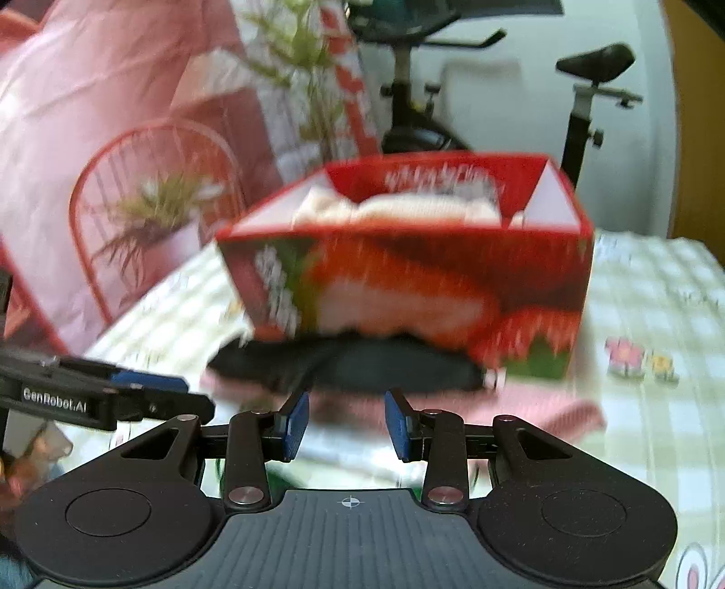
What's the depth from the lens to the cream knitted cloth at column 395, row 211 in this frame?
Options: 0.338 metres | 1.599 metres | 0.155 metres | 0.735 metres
0.338 metres
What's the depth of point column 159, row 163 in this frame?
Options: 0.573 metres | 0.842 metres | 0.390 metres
0.573 metres
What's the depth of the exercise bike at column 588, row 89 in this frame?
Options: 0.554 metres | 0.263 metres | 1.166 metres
0.554 metres
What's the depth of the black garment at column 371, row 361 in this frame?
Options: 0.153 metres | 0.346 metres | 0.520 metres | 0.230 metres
0.230 metres
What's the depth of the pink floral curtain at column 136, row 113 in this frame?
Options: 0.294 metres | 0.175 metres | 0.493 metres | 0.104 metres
0.493 metres
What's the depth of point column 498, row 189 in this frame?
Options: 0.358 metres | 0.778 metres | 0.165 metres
0.358 metres
